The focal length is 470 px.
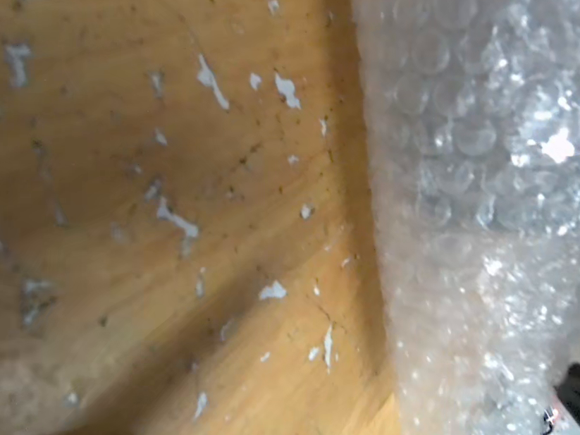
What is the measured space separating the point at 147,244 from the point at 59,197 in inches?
0.76

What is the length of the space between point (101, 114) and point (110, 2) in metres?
0.019

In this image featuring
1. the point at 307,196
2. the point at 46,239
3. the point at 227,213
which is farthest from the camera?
the point at 307,196

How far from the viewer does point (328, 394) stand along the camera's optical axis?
156 millimetres

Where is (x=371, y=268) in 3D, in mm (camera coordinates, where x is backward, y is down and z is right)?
(-170, 17, 31)

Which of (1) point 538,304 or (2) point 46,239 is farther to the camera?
(1) point 538,304

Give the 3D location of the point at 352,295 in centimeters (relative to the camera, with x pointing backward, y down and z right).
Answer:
(-16.1, 2.5, 2.2)

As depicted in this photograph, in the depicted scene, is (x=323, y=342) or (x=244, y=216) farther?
(x=323, y=342)

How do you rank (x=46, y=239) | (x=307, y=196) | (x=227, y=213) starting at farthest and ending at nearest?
(x=307, y=196)
(x=227, y=213)
(x=46, y=239)

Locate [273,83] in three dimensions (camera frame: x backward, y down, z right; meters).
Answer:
(-0.123, -0.033, -0.004)

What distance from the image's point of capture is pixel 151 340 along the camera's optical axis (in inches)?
4.03

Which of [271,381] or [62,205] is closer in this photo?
[62,205]

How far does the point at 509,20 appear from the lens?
9.3 centimetres

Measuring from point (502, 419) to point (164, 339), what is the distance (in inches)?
4.55

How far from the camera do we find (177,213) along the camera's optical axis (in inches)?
4.12

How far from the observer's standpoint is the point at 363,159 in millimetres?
160

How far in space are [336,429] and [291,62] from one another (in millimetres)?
113

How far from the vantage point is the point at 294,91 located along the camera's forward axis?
0.424 feet

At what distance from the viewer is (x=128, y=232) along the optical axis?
0.317ft

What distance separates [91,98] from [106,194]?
0.65 inches

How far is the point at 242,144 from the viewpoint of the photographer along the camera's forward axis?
117mm

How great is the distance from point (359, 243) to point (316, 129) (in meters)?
0.043

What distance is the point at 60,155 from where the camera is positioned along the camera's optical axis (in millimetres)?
85
